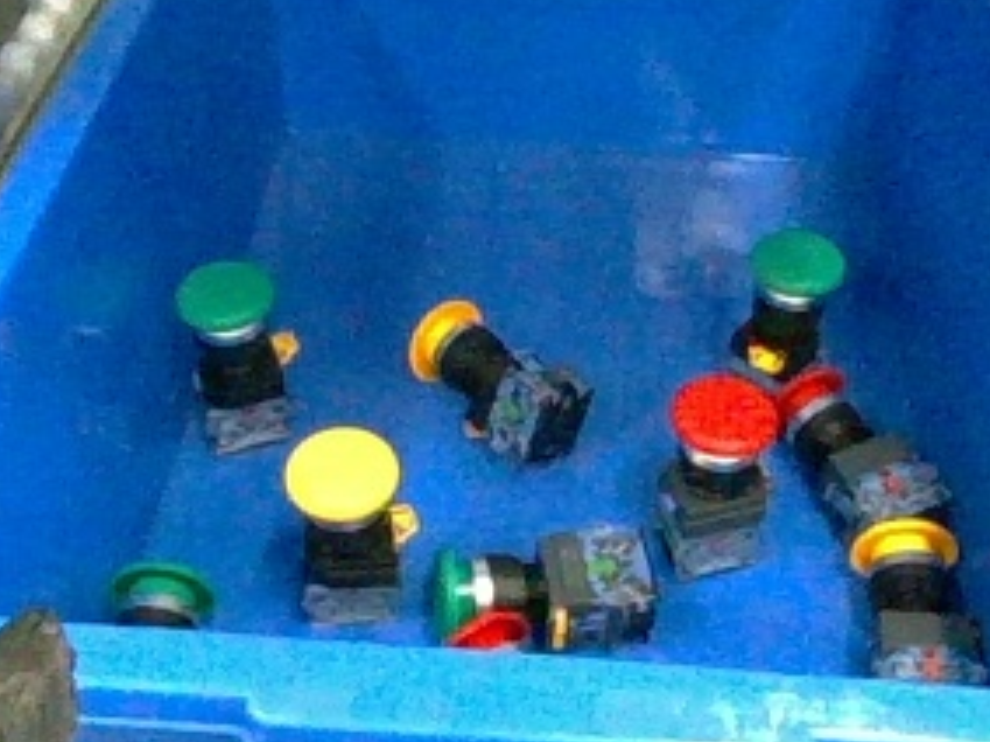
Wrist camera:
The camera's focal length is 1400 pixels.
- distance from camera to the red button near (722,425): 50.5 centimeters
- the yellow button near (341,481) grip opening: 3.9 centimeters
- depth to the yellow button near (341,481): 48.2 centimeters
